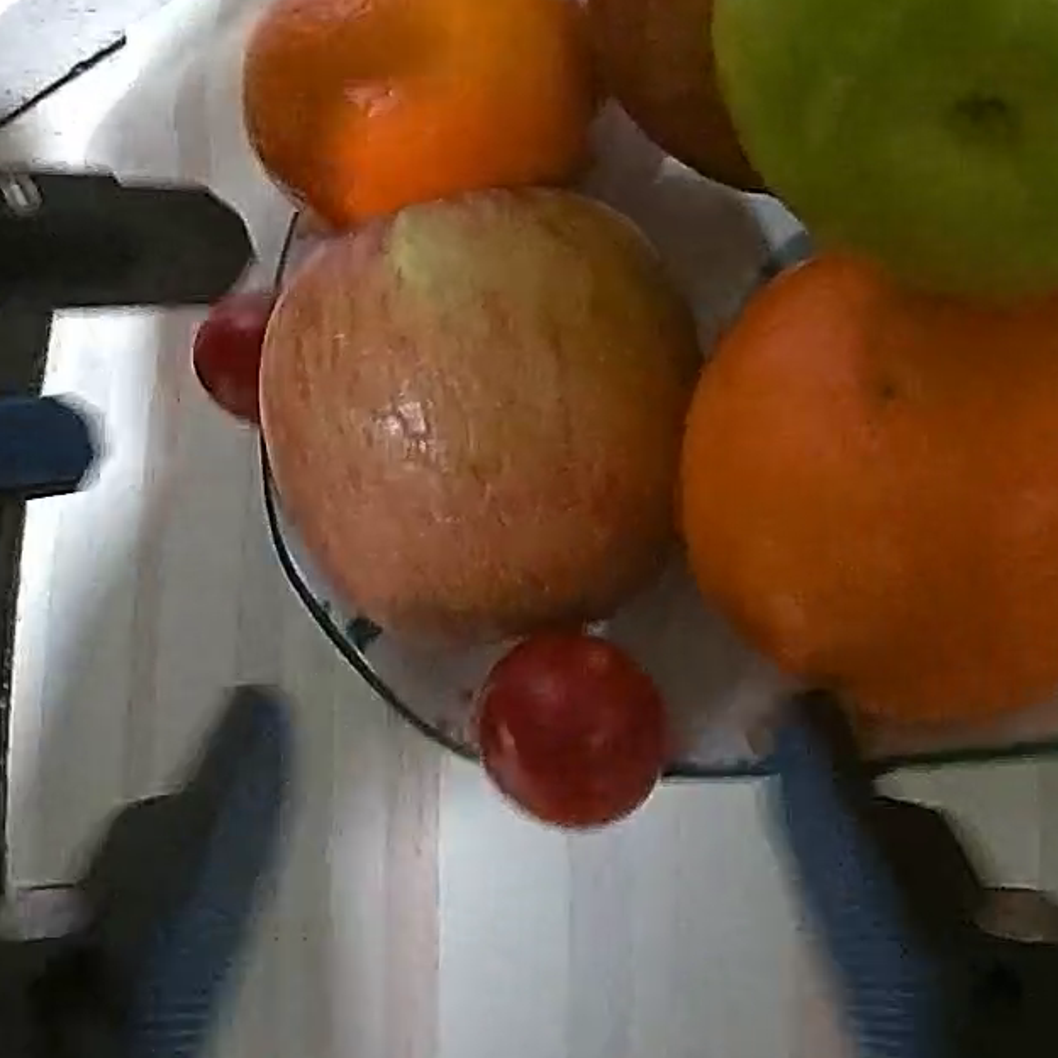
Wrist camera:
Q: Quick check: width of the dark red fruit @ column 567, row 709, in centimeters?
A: The dark red fruit @ column 567, row 709: about 2.5 centimeters.
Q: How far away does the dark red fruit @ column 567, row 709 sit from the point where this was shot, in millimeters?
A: 123 millimeters or so.
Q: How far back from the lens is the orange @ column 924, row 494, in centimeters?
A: About 10.6 centimeters from the camera.
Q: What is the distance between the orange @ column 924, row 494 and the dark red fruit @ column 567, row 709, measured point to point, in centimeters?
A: 4.9 centimeters or so.
